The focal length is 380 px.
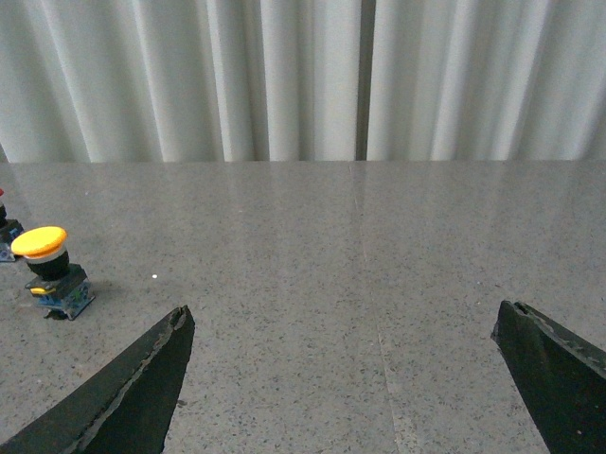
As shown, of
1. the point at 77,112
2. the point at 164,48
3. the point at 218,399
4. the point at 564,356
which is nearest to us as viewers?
the point at 564,356

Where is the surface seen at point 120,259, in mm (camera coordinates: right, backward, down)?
(-201, -414, 31)

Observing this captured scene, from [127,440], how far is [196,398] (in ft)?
0.702

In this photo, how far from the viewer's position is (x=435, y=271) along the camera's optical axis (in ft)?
1.270

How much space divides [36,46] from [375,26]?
1.885 feet

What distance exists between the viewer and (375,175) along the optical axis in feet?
2.007

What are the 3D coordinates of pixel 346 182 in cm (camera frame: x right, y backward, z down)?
(6.7, -59.1, -7.8)

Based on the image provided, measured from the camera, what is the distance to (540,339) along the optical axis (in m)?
0.083

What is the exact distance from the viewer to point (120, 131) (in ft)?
2.300

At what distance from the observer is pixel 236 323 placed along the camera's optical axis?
0.327m

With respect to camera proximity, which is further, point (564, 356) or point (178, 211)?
point (178, 211)

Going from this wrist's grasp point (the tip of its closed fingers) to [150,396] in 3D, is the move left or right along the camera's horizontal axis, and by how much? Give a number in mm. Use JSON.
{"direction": "left", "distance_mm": 39}

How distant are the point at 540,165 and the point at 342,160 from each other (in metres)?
0.342

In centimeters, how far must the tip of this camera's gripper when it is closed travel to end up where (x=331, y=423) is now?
18.1

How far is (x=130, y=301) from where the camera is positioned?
1.160ft

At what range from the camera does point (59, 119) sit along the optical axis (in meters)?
0.707

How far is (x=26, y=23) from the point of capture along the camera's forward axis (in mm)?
623

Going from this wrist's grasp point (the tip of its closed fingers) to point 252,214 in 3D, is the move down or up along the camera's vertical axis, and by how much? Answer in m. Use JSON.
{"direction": "up", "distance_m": 0.046}

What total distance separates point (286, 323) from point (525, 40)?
597 millimetres

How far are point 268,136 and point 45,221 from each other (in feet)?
1.231

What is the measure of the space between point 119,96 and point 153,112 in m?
0.077

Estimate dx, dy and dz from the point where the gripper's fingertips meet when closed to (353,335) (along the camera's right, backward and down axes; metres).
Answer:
(0.034, -0.213, 0.064)

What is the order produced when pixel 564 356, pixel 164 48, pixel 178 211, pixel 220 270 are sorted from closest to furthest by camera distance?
pixel 564 356
pixel 220 270
pixel 178 211
pixel 164 48

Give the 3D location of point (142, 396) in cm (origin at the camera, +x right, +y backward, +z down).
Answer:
(-3.2, -7.4, 3.3)

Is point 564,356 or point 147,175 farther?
point 147,175

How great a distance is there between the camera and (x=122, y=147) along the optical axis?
714mm

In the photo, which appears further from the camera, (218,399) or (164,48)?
(164,48)
